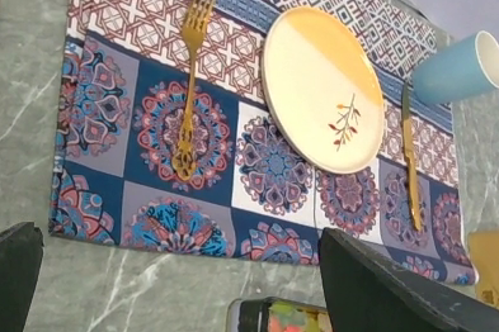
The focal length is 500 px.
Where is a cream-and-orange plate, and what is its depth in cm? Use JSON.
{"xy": [320, 80], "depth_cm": 59.4}
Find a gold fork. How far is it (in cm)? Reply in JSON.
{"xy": [198, 13], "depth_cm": 51.1}
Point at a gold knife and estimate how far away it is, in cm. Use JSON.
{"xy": [405, 91], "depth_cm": 70.9}
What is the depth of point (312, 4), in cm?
62.9
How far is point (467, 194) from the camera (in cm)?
75.8
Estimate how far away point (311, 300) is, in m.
0.523
